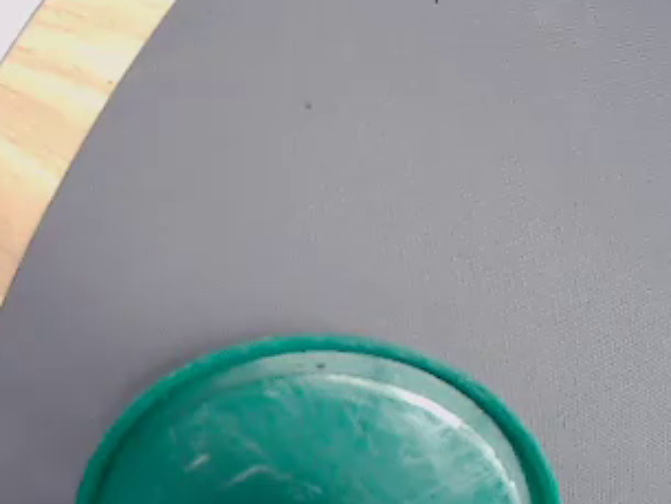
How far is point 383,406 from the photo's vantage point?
0.10 metres

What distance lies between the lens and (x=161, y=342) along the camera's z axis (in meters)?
0.10

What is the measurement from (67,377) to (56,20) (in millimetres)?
75

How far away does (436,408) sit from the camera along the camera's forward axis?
9.5 centimetres

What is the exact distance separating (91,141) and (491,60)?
76 mm

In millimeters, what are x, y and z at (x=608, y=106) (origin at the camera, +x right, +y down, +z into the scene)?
(53, -29, 103)

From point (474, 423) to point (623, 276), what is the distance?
38mm

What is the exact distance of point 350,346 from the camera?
96 millimetres

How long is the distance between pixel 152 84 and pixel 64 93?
1.9 cm

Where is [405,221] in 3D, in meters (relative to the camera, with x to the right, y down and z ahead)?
(0.012, -0.005, 0.103)

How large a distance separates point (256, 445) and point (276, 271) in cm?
2.9

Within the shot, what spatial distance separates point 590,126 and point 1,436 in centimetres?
12.8

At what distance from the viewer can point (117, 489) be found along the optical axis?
0.311ft

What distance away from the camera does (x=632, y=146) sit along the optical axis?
4.02 inches

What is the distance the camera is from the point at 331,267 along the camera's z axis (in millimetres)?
102

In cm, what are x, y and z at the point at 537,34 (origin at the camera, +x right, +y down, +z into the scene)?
(4.0, -4.3, 10.6)

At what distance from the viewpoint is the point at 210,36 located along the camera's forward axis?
10.9cm

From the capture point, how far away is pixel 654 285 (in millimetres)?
99
